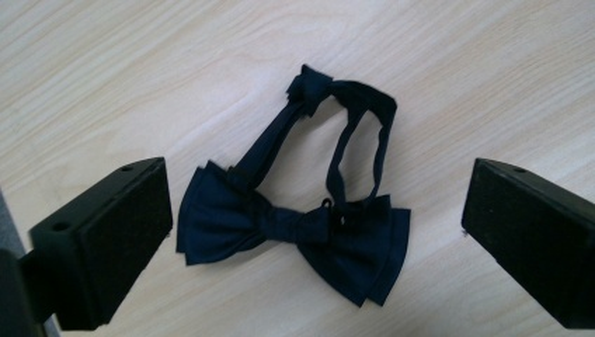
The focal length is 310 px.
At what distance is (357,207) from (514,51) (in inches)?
4.44

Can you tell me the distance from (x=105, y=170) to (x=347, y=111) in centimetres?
14.8

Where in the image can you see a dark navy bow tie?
(295,228)

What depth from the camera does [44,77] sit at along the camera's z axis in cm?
19.8

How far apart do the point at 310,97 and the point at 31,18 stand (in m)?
0.205

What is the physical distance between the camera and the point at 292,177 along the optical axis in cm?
16.5

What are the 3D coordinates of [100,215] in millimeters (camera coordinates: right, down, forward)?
(-41, 10, 62)

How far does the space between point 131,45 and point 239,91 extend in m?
0.080

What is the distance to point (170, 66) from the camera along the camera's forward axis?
0.183 m

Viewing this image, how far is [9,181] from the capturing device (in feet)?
0.638

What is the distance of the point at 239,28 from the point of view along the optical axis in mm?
178

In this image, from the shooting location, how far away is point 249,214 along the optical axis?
151 millimetres

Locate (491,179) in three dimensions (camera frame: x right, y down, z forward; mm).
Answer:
(53, 3, 83)

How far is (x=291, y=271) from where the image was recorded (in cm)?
16.0

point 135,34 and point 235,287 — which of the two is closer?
point 235,287

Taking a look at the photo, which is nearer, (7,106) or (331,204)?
(331,204)

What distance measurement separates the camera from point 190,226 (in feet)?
0.510

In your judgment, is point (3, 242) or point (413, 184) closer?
point (413, 184)
